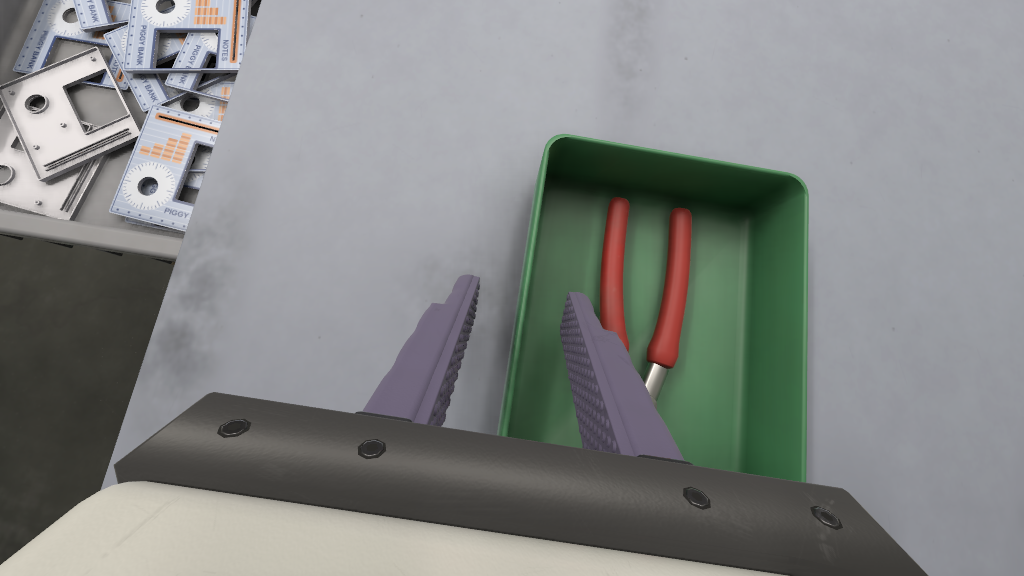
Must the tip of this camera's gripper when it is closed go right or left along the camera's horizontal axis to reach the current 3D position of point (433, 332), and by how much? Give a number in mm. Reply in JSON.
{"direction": "left", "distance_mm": 32}

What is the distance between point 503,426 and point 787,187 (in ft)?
0.687

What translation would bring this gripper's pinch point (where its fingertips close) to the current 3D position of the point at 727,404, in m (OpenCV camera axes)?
(0.128, 0.063, 0.030)

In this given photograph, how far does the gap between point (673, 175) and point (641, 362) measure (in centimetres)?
11.6

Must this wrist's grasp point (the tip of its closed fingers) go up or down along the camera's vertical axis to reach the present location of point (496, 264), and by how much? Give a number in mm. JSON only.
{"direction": "up", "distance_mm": 24}

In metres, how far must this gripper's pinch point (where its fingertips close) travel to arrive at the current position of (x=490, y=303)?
0.040

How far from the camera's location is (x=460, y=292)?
176 mm

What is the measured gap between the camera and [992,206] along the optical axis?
0.910 ft

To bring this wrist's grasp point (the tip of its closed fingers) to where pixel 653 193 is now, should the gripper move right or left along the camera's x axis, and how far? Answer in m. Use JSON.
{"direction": "right", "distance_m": 0.089}

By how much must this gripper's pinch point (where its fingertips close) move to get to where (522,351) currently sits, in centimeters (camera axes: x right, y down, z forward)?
(0.2, 3.0, 2.8)

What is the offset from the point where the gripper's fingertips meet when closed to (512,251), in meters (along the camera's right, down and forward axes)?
(-0.004, -0.033, 0.043)

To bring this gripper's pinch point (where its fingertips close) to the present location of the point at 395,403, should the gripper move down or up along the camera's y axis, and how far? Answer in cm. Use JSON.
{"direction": "down", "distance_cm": 2.0}

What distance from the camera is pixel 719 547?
0.061 m

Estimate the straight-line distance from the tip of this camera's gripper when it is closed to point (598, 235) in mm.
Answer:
81

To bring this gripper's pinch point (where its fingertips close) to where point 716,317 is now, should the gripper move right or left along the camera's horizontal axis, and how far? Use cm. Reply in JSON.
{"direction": "right", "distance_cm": 12.6}

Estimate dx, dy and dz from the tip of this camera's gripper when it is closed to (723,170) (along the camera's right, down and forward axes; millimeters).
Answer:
(116, -76, 12)

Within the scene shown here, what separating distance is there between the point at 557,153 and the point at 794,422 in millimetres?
191

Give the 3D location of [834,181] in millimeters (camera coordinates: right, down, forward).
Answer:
(228, -75, 274)

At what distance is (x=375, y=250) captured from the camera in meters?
0.246

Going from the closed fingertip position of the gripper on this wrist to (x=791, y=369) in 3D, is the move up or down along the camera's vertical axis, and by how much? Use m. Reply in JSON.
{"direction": "down", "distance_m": 0.034}
